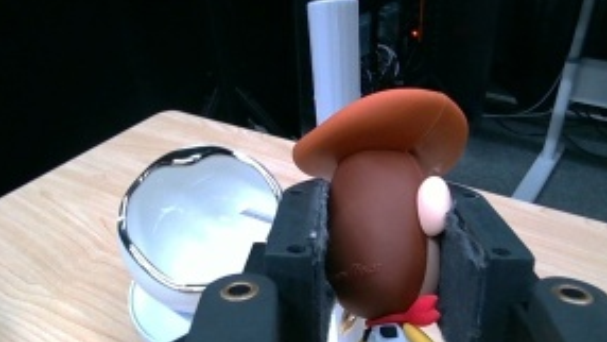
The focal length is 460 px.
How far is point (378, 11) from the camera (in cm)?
178.0
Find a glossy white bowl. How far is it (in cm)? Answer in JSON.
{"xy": [200, 204], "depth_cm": 40.6}
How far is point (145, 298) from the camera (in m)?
0.390
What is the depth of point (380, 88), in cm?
184.7
